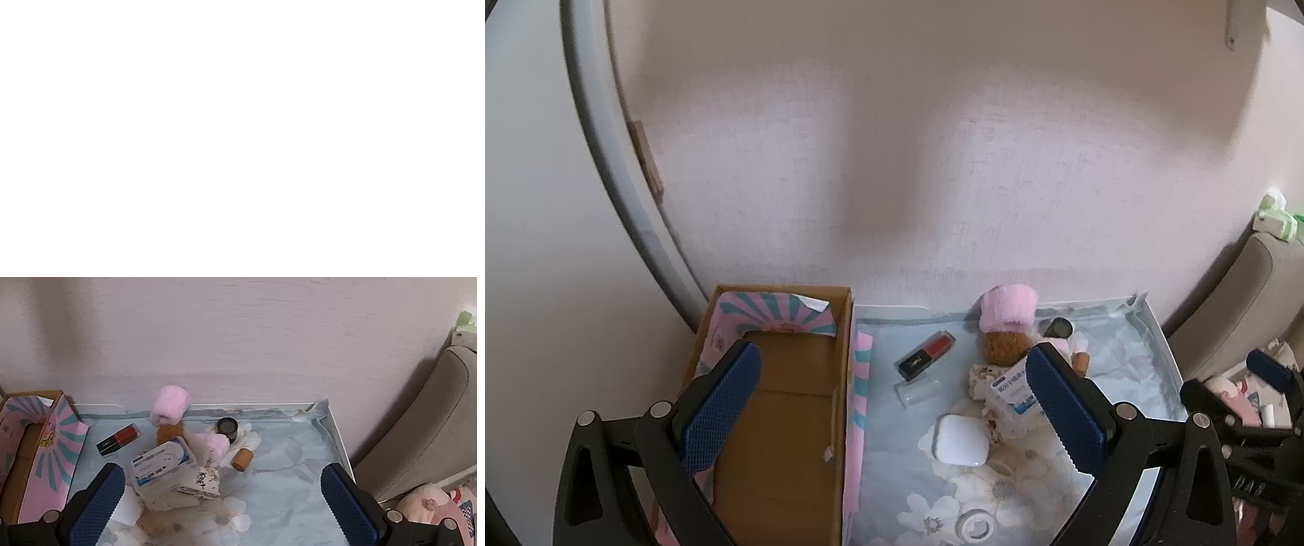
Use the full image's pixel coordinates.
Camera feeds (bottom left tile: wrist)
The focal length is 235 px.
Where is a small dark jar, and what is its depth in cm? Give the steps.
Pixel: (227, 427)
Opposite edges: (218, 420), (237, 434)
Apparent size = √((237 - 218)² + (434 - 420)²) = 24 px
Actual size ≈ 4.2 cm
Distance = focal length × actual size / apparent size = 235 × 4.2 / 24 = 41.1 cm
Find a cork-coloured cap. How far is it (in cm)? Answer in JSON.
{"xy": [240, 459], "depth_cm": 36.4}
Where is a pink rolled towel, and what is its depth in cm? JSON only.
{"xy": [170, 405], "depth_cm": 34.2}
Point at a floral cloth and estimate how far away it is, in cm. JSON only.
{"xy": [278, 520], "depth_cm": 31.0}
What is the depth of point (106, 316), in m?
0.27
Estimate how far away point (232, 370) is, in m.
0.36
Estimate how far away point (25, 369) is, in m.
0.30
